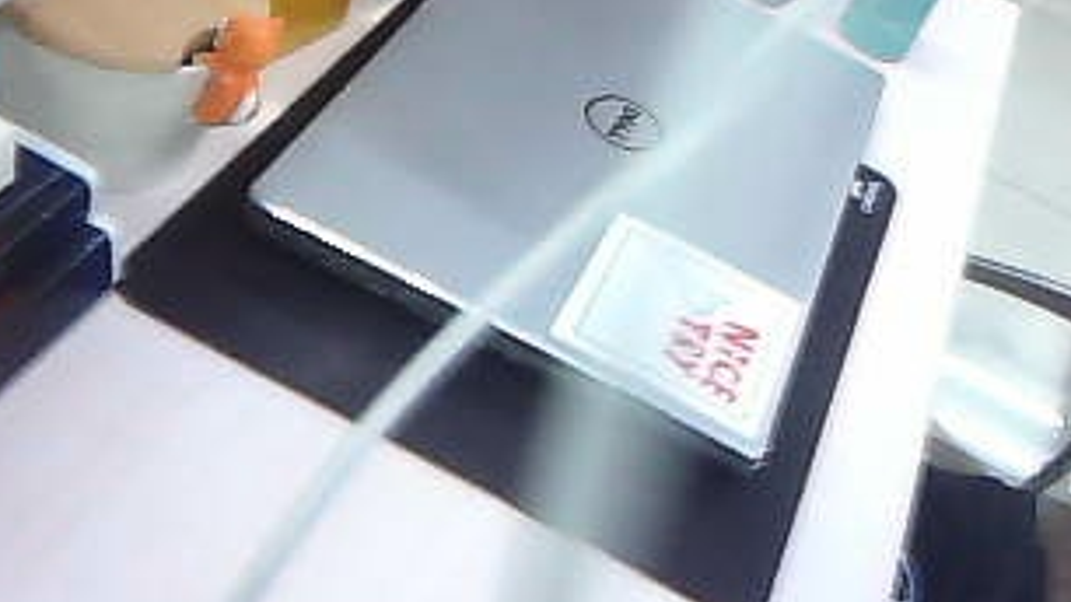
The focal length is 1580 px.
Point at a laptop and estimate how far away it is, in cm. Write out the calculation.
Position in the image: (589, 124)
Endpoints: (377, 54), (825, 268)
Apparent size = sqrt((825 - 377)^2 + (268 - 54)^2) = 496 px
True size: about 22.6 cm
Distance from the camera = focal length * true size / apparent size = 1580 * 22.6 / 496 = 72.0 cm
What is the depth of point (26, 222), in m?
0.534
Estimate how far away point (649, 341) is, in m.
0.643
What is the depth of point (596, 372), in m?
0.619
